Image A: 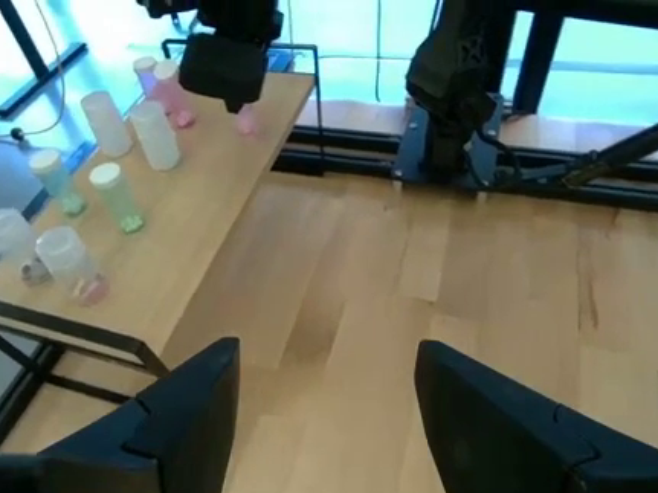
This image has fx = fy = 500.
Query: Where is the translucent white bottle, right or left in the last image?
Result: left
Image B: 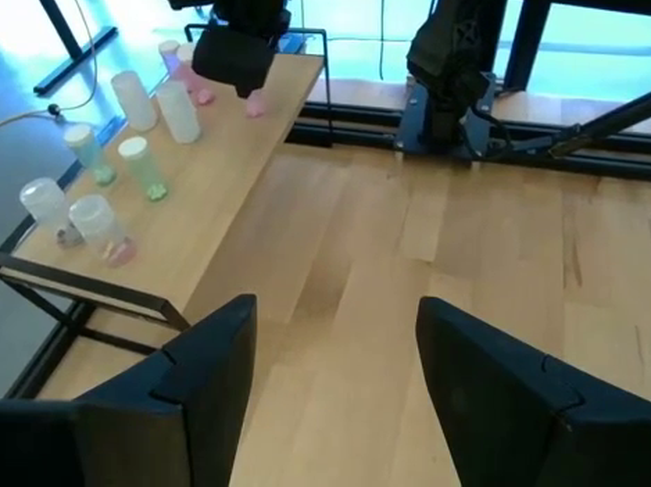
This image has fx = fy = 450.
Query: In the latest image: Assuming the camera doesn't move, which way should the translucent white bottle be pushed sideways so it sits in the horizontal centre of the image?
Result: right
